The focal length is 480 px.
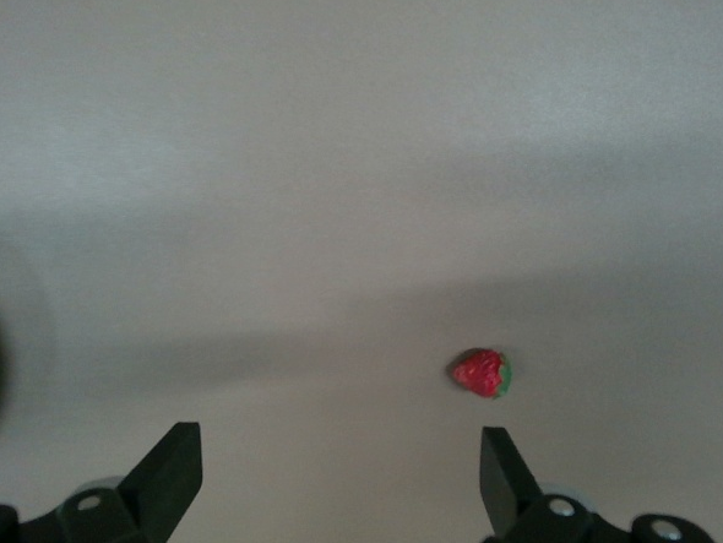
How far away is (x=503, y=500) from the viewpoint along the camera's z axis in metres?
0.123

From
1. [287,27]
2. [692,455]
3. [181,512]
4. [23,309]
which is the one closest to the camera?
[181,512]

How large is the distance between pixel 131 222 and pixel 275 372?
131mm

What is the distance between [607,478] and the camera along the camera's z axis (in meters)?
0.348

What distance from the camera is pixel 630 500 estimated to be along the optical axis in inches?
13.87

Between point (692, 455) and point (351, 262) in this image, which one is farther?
point (692, 455)

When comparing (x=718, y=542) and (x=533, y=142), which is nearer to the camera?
(x=533, y=142)

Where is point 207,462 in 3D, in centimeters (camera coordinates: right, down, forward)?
(-10.7, 13.4, 33.2)

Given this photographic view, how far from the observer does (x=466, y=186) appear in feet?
0.975

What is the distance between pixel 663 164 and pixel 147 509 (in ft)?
1.087

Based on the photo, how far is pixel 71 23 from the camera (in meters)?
0.271

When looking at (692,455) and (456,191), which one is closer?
(456,191)

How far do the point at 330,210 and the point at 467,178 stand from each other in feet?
0.289

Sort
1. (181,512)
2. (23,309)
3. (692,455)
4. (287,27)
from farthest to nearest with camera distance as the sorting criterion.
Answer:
1. (692,455)
2. (23,309)
3. (287,27)
4. (181,512)

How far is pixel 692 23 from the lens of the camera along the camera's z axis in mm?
281

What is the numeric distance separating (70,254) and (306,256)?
0.147m

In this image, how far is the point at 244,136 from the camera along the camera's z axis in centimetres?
28.7

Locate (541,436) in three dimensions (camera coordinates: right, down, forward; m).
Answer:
(0.130, 0.119, 0.338)

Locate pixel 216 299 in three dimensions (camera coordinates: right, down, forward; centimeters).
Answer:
(-9.3, 1.8, 30.8)

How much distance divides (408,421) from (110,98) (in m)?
0.278

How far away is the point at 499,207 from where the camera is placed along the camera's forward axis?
30.1cm

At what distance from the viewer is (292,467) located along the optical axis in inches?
13.22

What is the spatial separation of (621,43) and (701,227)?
5.16 inches
